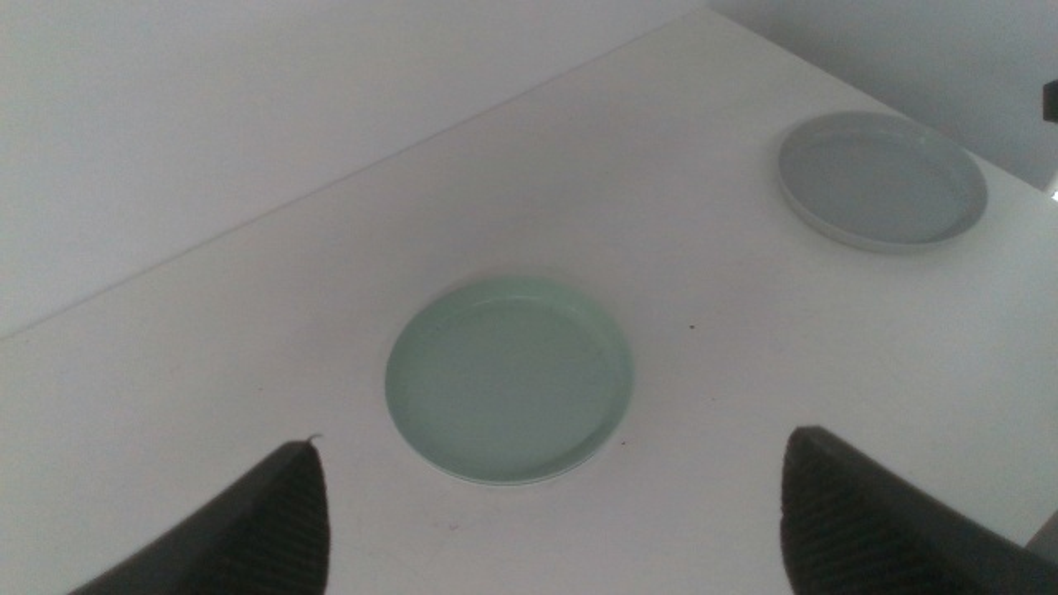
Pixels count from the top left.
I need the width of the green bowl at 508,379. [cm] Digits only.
18.5

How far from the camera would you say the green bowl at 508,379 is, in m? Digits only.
0.570

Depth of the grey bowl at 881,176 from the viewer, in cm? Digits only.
69.8

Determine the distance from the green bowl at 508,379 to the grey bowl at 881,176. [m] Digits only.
0.405

